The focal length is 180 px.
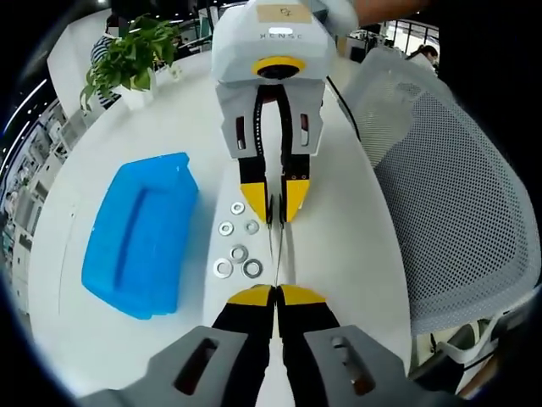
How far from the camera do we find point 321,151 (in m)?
0.238

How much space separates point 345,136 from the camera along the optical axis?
0.256m

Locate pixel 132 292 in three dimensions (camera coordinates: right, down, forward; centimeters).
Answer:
(-16.1, 10.0, 13.5)

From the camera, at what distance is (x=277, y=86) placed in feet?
0.391

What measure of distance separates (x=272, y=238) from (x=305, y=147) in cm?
9.1

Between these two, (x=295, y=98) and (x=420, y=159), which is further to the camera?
(x=420, y=159)

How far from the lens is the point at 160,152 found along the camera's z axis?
10.32 inches

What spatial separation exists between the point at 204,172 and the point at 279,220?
0.123 m

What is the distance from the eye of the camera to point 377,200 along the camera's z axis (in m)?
0.191

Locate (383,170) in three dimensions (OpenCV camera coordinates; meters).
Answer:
(0.188, -0.058, 0.267)

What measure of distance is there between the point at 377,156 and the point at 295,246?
0.822 feet

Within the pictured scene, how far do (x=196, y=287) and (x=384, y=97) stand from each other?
0.408 m

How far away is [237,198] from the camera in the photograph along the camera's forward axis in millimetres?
201

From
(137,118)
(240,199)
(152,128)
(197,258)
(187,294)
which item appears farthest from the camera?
(137,118)

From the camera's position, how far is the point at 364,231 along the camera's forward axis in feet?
0.564

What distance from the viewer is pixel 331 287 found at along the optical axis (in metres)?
0.145

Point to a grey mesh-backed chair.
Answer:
(449, 213)

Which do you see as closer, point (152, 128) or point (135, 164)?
point (135, 164)
